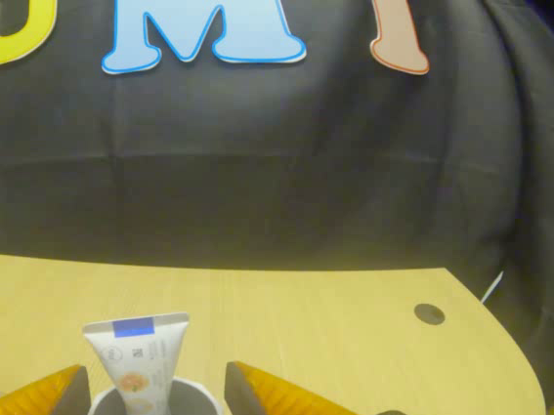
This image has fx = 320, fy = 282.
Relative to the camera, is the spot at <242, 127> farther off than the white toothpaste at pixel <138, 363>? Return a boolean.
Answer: True
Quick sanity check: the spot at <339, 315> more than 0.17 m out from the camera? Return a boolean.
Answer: True
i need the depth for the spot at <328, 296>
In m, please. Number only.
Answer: 0.460
